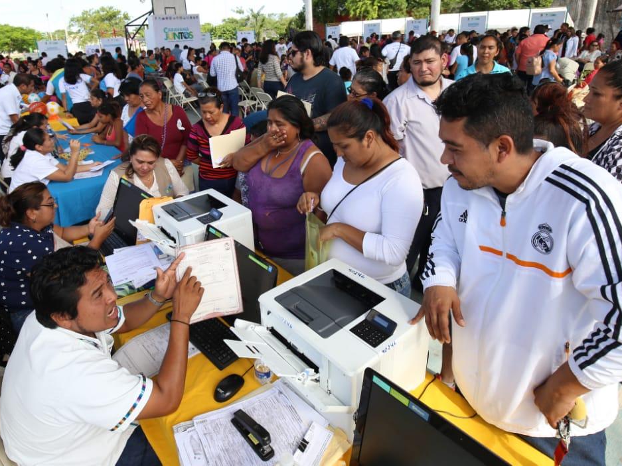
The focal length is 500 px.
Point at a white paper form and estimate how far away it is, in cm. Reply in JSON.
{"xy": [214, 278], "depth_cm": 134.5}
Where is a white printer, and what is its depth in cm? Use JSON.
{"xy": [335, 337], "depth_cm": 105.9}
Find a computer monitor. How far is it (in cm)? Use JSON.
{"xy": [409, 430], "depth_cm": 90.4}
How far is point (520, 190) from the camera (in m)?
0.965
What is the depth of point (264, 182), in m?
1.844
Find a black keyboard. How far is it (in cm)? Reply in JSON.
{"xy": [213, 341], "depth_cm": 146.3}
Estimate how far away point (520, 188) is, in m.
0.964
